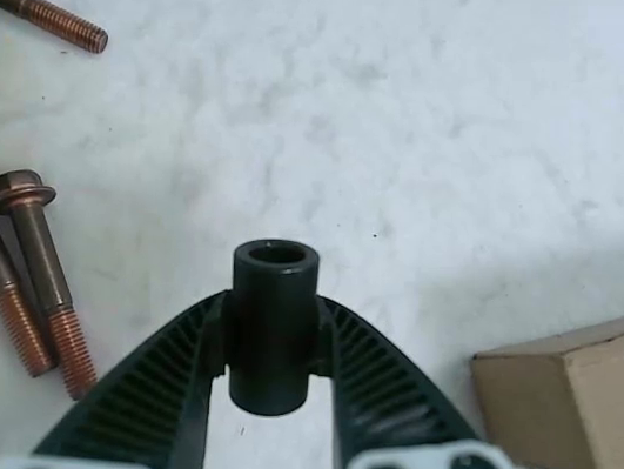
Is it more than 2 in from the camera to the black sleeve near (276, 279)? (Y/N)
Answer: Y
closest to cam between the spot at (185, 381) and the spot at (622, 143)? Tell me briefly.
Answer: The spot at (185, 381), by the look of it.
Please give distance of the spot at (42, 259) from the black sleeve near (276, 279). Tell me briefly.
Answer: Looks like 3.6 in.
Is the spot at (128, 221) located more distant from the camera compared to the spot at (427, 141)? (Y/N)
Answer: N
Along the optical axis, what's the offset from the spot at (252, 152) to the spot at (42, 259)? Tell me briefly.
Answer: Close to -1.4 in.
